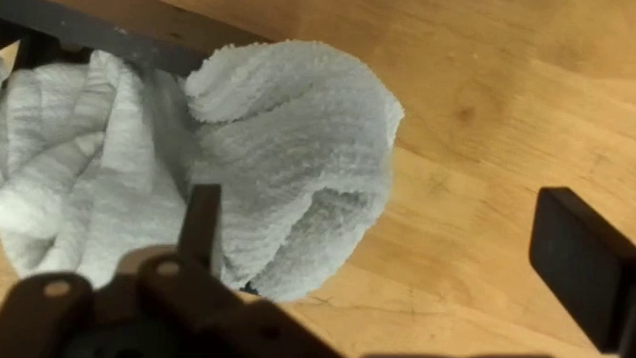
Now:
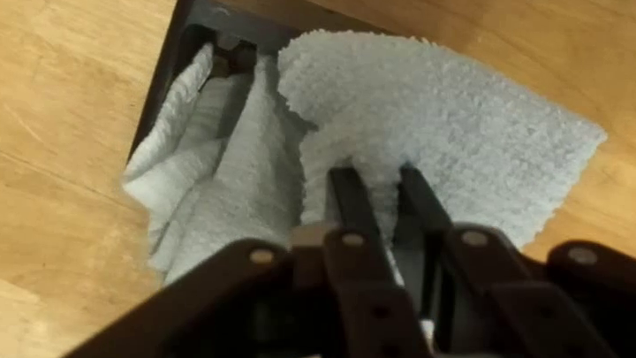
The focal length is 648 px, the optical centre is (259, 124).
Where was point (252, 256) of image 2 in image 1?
on the gripper
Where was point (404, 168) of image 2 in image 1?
moved
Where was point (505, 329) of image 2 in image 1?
on the gripper
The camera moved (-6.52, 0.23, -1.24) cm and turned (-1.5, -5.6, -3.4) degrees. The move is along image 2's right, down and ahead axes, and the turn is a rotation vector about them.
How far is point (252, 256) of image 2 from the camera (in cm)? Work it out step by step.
Match in image 1: it moves with the camera, so can't triangulate
Depth ≈ 11.9 cm
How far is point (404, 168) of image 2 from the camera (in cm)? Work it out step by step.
Match in image 1: it moved, so can't triangulate
Depth ≈ 16.6 cm
